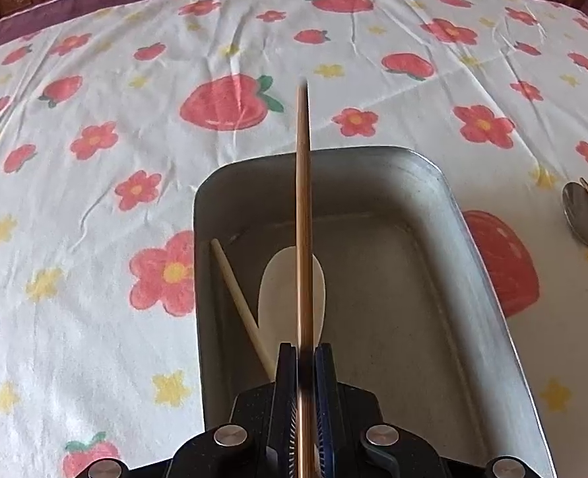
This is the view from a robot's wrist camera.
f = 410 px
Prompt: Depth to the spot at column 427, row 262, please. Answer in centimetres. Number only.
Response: 21.9

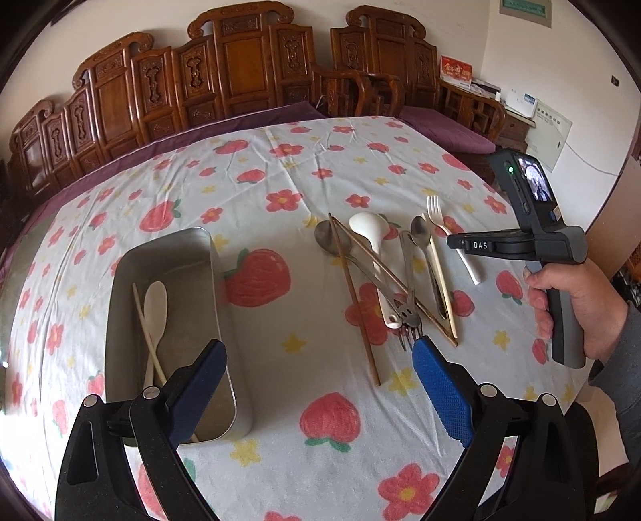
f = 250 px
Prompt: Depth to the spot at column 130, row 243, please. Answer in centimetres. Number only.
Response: 30.0

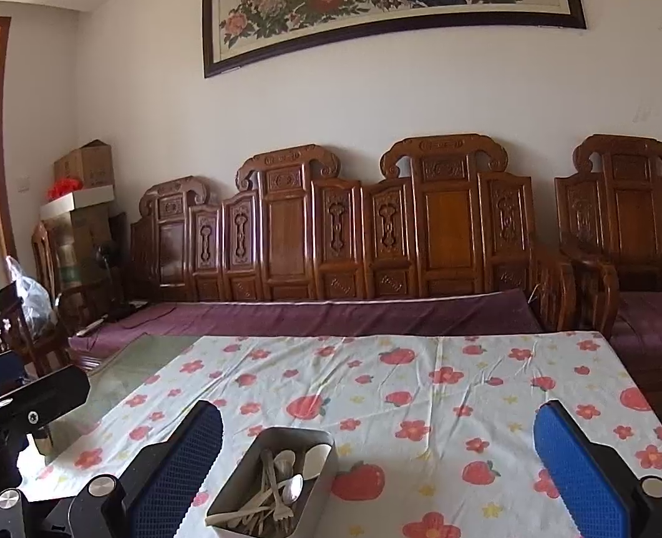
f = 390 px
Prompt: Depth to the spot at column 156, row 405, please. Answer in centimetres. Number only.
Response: 74.6

